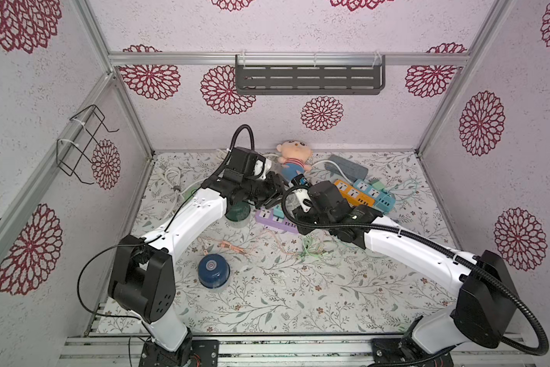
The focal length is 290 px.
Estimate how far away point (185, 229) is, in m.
0.511
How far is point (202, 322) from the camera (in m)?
0.811
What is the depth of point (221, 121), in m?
1.160
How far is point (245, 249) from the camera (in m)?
0.951
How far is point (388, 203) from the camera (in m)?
1.032
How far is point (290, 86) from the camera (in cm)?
95.2
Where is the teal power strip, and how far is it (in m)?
(385, 201), 1.043 m
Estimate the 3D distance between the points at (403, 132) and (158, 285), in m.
1.124
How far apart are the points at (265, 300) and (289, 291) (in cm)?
7.5
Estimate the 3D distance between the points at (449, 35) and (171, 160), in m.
1.100
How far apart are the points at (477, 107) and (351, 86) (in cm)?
42.6
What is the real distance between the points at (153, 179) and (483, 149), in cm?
118.2
